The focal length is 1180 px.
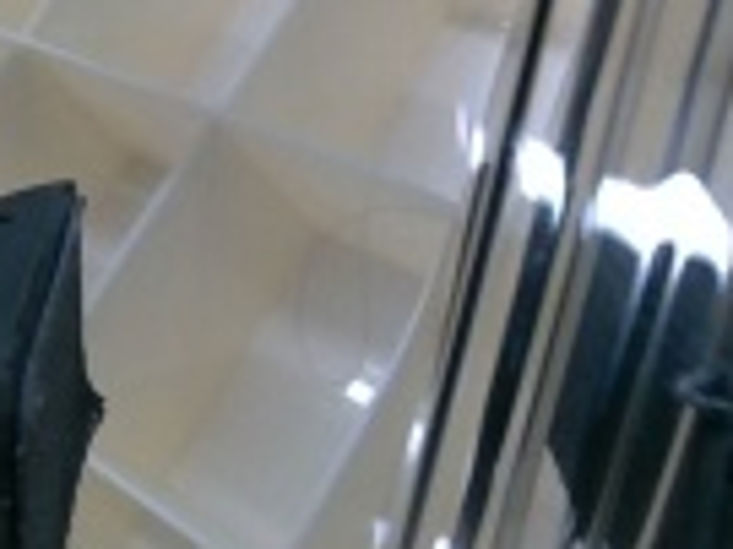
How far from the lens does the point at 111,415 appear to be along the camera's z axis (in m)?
0.22

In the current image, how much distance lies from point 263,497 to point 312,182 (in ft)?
0.20

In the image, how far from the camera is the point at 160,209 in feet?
0.68

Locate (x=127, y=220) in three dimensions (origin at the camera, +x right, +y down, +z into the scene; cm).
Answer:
(-5.4, -1.2, 26.0)

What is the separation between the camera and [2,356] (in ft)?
0.23

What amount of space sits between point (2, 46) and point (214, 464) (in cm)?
9.9

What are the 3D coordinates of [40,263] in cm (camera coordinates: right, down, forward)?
(-2.4, -0.1, 8.4)

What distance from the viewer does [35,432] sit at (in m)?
0.07

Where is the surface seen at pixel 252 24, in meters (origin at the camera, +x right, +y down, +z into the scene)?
(-0.028, -0.060, 0.278)

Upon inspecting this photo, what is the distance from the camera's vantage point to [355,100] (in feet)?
0.79

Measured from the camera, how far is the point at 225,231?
8.74 inches

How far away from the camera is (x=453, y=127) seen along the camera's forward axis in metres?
0.25

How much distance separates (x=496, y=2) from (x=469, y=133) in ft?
0.09

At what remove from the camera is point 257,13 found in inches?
11.00

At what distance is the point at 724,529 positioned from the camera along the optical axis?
3.30 inches
